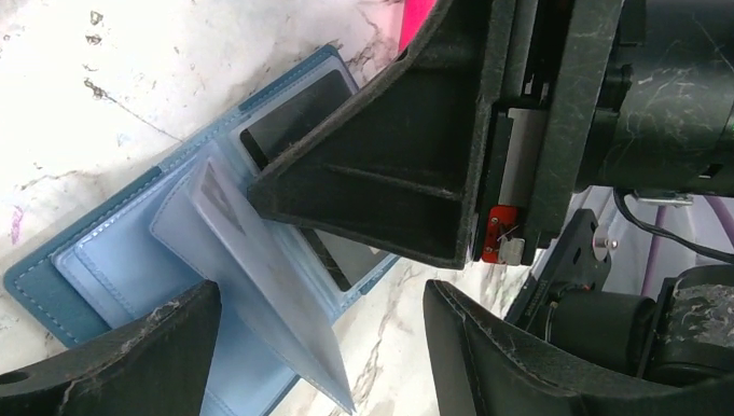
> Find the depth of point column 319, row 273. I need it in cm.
20.3
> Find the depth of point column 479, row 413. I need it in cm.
9.2
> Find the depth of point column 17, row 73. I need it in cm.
13.8
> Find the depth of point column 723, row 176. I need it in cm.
13.1
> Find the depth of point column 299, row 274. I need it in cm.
19.4
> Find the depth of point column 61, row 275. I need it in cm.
13.2
